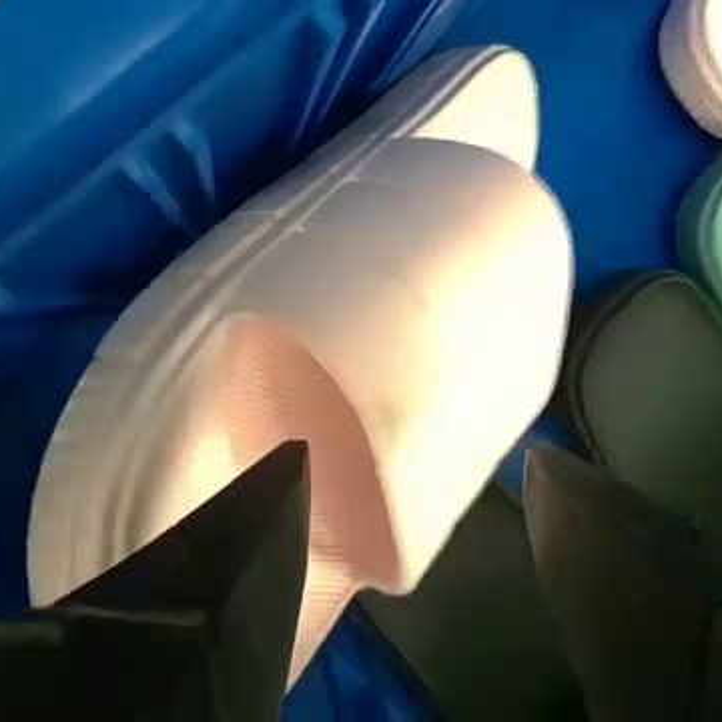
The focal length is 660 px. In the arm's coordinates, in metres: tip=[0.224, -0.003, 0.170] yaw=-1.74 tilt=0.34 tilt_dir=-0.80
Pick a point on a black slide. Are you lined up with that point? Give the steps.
Black slide: at (696, 424)
Going straight down, the gripper lands at: (319, 370)
Gap right in the picture ≈ 0.167 m
Gap up in the picture ≈ -0.026 m
Picture right, in the arm's axes = (cos(yaw), sin(yaw)) = (cos(-1.74), sin(-1.74)) = (-0.168, -0.986)
Picture up, in the arm's axes = (-sin(yaw), cos(yaw)) = (0.986, -0.168)
Move = gap right * picture right + gap up * picture up = 0.167 * (-0.168, -0.986) + (-0.026) * (0.986, -0.168) = (-0.054, -0.160) m
Target = tip + move = (0.224, -0.003) + (-0.054, -0.160) = (0.170, -0.163) m
Distance to move = sqrt((-0.054)^2 + (-0.160)^2) = 0.169 m
Lined up (within 0.02 m)? 0.169 >= 0.02, so no
